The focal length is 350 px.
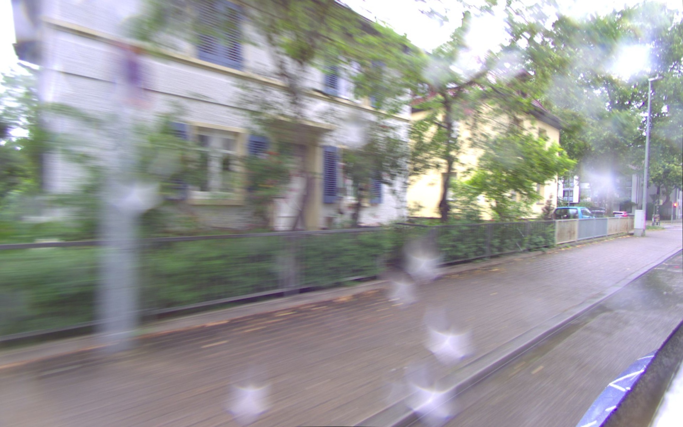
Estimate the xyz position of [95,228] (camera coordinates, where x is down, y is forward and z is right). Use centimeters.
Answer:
(34, 637, -436)

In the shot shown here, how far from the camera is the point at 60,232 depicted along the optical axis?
20.4 feet

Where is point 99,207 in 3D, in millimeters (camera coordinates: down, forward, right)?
(-27, 6079, -4083)

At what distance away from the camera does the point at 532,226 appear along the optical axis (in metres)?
10.5

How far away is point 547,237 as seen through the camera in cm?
1106

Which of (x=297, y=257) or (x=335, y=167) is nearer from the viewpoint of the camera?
(x=297, y=257)

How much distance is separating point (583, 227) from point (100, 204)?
15620mm

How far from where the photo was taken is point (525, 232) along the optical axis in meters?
10.2

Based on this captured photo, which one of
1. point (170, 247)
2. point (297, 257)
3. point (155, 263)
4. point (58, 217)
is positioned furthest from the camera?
point (58, 217)

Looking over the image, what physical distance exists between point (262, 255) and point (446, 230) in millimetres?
4433

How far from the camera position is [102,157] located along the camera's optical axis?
6.66 m

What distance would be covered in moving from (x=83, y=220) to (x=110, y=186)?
75 centimetres

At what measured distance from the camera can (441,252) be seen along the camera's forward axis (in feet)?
24.7

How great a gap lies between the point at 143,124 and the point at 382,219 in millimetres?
7426

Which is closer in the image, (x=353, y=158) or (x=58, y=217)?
(x=58, y=217)

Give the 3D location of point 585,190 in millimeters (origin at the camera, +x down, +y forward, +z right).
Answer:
(-3121, 61381, 43229)

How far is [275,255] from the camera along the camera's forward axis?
4.76 metres

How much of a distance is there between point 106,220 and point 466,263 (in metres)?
7.29

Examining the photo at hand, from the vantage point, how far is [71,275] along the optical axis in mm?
3431

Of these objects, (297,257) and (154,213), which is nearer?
(297,257)

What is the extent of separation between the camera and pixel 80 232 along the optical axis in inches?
241

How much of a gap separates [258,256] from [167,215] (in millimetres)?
3218

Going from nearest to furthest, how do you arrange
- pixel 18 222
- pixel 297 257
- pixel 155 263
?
pixel 155 263
pixel 297 257
pixel 18 222
